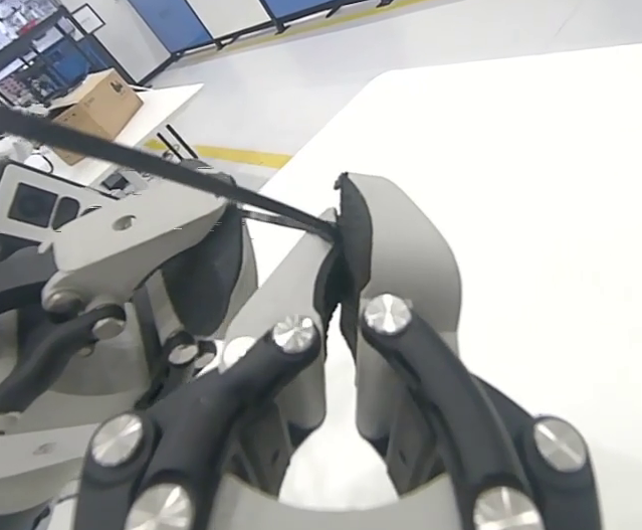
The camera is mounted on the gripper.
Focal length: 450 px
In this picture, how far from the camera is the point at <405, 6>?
Approx. 257cm.
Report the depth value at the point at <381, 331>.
Approx. 9cm.
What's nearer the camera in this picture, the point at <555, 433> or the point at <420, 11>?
The point at <555, 433>.
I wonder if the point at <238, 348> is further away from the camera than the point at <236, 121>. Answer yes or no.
No.
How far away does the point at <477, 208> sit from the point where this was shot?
Approx. 38cm.
